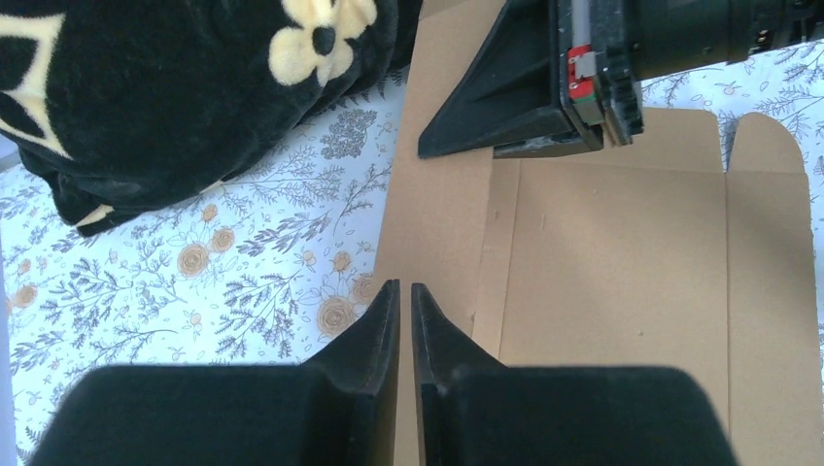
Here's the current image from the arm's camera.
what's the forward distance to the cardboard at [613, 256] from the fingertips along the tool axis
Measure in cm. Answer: about 14.6 cm
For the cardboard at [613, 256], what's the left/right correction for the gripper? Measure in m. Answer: 0.181 m to the right
